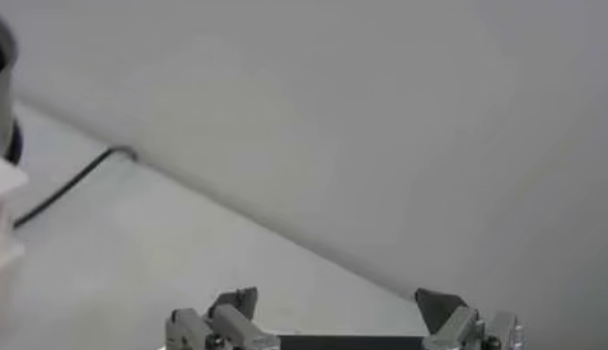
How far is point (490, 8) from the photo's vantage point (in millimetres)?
409

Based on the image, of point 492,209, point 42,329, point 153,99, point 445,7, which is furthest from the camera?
point 153,99

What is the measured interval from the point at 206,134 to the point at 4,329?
0.315 metres

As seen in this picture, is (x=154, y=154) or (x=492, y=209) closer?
(x=492, y=209)

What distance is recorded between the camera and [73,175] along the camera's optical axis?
19.80 inches

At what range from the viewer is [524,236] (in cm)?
48.6

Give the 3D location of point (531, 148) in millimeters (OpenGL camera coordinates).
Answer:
(245, 29, -447)

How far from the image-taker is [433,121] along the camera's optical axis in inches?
18.57

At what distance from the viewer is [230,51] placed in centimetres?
50.9

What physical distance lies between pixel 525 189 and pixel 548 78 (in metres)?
0.122

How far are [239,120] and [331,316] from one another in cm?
26.5

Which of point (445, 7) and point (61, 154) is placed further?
point (61, 154)

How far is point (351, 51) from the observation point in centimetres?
46.3

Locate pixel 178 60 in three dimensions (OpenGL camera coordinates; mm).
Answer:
(-158, 143, -546)

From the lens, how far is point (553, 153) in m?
0.441

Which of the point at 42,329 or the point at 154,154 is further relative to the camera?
the point at 154,154

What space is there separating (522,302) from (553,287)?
0.043 meters

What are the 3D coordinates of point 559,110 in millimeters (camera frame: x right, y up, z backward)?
(261, 66, -424)

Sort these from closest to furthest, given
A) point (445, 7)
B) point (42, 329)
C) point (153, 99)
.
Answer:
point (42, 329), point (445, 7), point (153, 99)

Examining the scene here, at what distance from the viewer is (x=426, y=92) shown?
0.460 metres

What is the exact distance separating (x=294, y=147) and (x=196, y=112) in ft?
0.459

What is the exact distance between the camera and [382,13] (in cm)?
43.7

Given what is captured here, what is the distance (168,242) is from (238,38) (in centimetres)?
24.5
